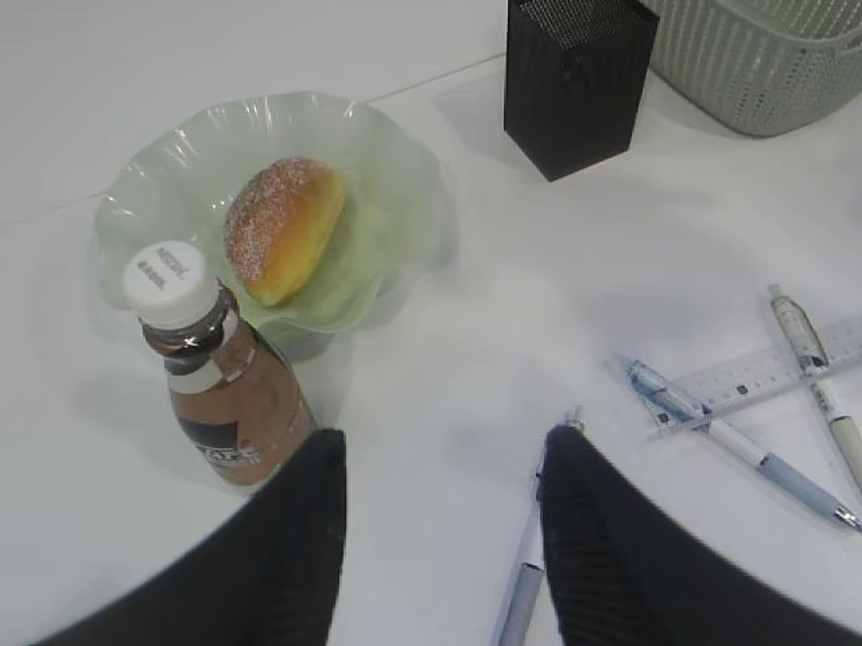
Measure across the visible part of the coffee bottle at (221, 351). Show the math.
True size ≈ 4.4 cm
Edge pixels: (170, 392), (251, 328)
Apparent size = √((251 − 170)² + (392 − 328)²) = 103 px
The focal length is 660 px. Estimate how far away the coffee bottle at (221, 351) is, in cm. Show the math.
Depth = focal length × true size ÷ apparent size = 660 × 4.4 ÷ 103 = 28.2 cm
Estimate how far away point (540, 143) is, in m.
0.483
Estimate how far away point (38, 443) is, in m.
0.392
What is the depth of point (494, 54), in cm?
59.0
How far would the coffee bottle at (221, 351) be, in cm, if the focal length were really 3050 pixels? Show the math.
Depth = focal length × true size ÷ apparent size = 3050 × 4.4 ÷ 103 = 130.3 cm
